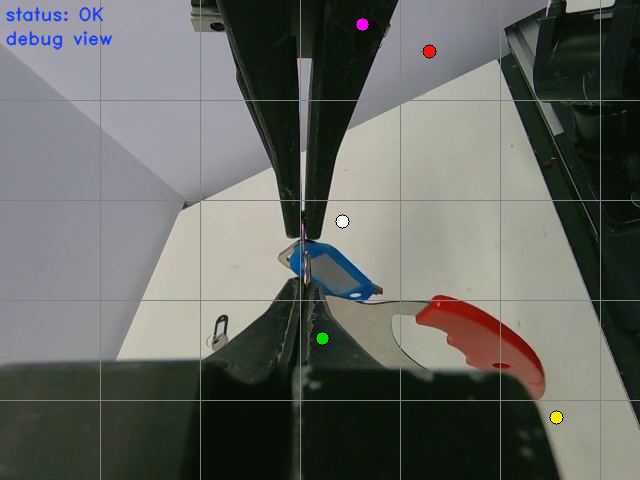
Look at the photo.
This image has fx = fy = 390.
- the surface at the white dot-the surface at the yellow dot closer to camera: The surface at the yellow dot.
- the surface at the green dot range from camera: 9 centimetres.
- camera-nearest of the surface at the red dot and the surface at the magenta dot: The surface at the magenta dot.
